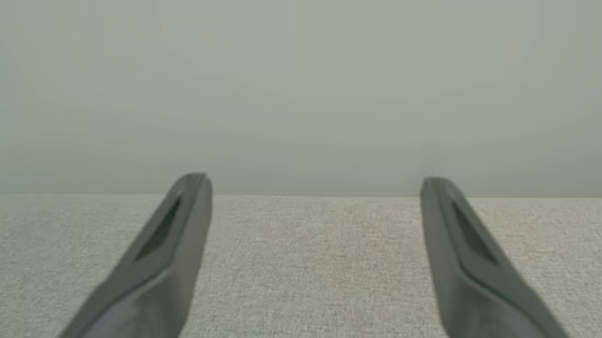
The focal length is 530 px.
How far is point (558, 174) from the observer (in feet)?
2.140

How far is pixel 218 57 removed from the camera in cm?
66.4

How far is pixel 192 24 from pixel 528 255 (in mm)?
468

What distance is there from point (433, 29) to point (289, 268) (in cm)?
35.6

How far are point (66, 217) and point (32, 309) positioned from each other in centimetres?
13.3

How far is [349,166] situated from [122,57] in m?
0.332

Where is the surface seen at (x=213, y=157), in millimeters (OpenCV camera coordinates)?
(-121, -15, 732)

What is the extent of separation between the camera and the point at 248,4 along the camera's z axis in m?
0.625

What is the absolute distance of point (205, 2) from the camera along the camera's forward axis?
0.634 m

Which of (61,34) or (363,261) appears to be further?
(61,34)

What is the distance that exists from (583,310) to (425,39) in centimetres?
36.7

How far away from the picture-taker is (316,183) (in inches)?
28.25

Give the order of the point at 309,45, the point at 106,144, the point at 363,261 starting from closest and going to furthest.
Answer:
the point at 363,261 → the point at 309,45 → the point at 106,144

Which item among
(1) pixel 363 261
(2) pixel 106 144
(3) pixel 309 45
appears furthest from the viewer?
(2) pixel 106 144

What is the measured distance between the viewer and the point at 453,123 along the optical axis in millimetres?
647

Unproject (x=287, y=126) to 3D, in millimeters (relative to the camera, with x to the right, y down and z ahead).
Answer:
(-18, -55, 689)

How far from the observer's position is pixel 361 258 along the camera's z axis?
38.9 cm

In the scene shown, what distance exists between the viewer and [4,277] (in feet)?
1.273

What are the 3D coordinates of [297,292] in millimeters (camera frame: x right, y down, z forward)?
(-2, 82, 356)

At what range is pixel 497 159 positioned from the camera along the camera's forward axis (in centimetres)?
65.8

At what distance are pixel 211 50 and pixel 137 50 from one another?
10.2 cm

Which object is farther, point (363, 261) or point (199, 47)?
point (199, 47)
